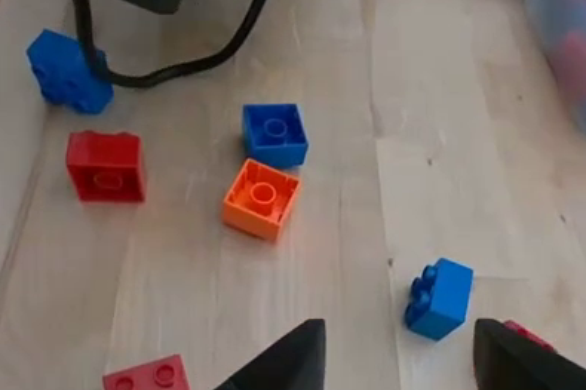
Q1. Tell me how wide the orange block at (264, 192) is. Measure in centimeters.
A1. I'd estimate 3.3 cm.

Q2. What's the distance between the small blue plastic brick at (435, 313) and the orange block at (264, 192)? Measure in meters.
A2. 0.109 m or so.

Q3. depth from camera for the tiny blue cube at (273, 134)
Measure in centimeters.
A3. Estimated at 27.6 cm.

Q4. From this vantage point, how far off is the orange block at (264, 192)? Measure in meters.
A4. Looks like 0.255 m.

